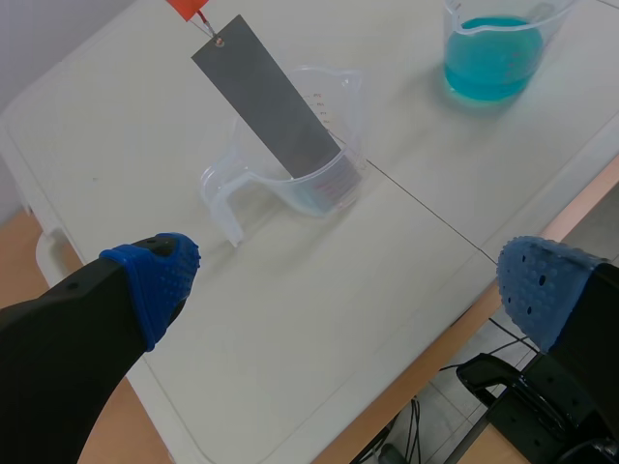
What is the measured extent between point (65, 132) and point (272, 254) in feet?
0.996

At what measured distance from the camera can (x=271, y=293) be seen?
30.9 cm

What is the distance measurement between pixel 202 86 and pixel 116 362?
1.275 feet

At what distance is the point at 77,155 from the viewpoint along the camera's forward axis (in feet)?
1.359

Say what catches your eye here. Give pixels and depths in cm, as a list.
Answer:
- plate [267,105]: 27.4 cm

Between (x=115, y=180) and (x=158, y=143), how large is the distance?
0.189ft

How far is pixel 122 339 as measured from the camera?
85 millimetres

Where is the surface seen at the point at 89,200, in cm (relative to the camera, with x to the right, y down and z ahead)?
(-22.8, -4.0, 38.7)

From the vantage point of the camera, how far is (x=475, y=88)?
1.019ft

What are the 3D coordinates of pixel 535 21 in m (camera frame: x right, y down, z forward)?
(0.205, -0.201, 0.346)

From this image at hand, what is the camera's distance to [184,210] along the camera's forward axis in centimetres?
35.8

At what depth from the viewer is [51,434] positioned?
67mm

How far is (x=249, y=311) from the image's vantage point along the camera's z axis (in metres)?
0.308

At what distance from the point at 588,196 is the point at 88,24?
2.317ft

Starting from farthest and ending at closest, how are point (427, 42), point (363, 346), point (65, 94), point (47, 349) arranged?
point (65, 94) > point (427, 42) > point (363, 346) > point (47, 349)

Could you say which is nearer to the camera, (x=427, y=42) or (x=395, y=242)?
(x=395, y=242)

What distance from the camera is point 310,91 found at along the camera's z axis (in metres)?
0.279

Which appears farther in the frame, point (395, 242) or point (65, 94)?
point (65, 94)
